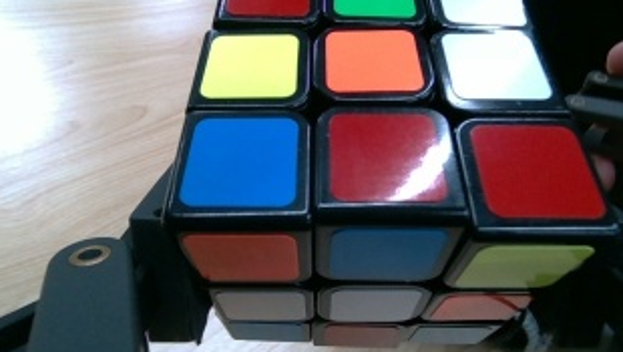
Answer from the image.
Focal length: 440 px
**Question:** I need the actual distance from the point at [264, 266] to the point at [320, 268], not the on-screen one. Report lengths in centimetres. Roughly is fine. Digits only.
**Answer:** 1

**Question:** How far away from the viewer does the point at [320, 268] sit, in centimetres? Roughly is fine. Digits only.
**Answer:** 7

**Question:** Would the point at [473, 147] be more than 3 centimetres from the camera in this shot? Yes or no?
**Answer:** yes

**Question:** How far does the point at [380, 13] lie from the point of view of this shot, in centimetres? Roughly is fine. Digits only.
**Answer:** 8

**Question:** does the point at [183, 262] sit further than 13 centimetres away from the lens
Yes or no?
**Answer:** no

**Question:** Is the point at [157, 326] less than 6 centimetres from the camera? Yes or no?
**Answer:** no

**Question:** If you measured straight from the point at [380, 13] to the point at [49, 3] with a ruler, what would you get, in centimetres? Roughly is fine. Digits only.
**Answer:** 35

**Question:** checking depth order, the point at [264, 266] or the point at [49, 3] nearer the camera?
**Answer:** point at [264, 266]

